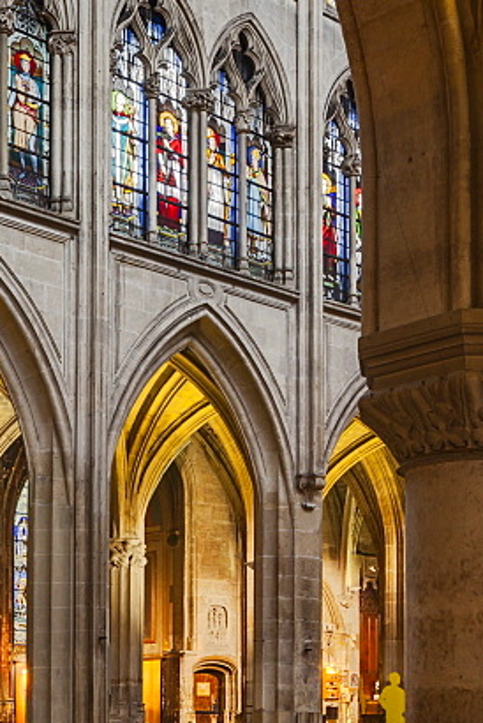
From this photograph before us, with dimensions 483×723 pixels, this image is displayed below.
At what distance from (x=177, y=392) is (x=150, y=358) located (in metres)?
6.60

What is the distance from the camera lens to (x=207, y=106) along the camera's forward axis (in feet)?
85.1

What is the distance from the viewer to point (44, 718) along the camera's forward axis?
2195 cm

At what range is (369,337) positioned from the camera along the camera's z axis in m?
8.81

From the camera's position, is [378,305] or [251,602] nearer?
[378,305]

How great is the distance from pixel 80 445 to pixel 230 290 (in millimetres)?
4503

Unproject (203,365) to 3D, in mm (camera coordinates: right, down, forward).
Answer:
(-622, 72, 26259)

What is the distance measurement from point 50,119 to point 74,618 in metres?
7.25

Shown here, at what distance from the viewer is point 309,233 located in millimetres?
27644

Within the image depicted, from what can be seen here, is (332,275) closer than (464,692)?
No

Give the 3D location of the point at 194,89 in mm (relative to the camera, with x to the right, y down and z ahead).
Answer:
(-753, -4387, 25799)

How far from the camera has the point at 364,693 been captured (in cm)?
3812

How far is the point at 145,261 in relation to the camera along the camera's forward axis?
80.1ft

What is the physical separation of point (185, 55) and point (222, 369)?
5.14 m

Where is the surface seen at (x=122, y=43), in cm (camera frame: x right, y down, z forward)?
(-185, -495, 2489)

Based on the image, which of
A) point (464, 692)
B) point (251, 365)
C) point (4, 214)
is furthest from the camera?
point (251, 365)

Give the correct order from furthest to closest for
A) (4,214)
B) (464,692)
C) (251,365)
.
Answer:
(251,365), (4,214), (464,692)

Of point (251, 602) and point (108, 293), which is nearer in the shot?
point (108, 293)

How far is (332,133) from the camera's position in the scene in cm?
2866

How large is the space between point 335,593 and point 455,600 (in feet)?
101

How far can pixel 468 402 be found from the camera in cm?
832

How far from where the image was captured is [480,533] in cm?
833

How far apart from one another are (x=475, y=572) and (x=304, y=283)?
19338 millimetres
